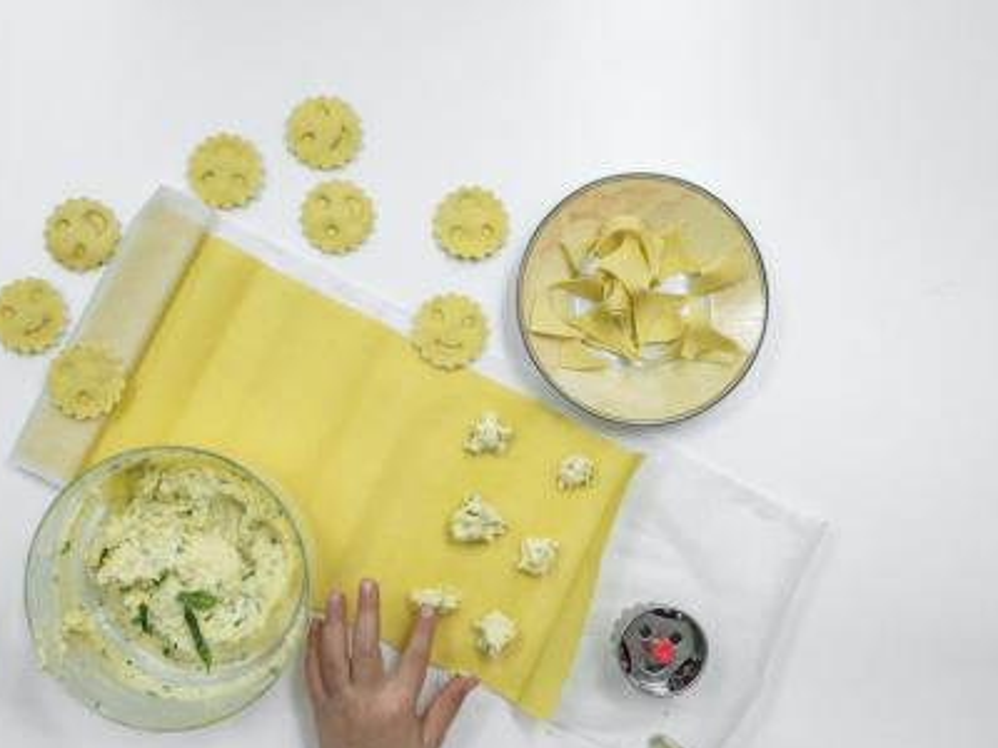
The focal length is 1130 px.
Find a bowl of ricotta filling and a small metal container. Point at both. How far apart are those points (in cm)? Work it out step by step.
Bowl of ricotta filling: at (168, 587), depth ≈ 73.1 cm
Small metal container: at (659, 649), depth ≈ 77.4 cm
Gap in the image plane ≈ 33.0 cm
Depth gap = 77.4 − 73.1 = 4.3 cm
Distance = √(gap in the image plane² + depth gap²) = √(33.0² + 4.3²) = 33.3 cm
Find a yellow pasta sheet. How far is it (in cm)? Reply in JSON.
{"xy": [377, 455], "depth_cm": 77.8}
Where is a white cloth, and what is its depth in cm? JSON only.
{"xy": [647, 559], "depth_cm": 78.8}
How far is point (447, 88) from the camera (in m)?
0.789
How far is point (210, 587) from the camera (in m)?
0.725
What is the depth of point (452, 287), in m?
0.785
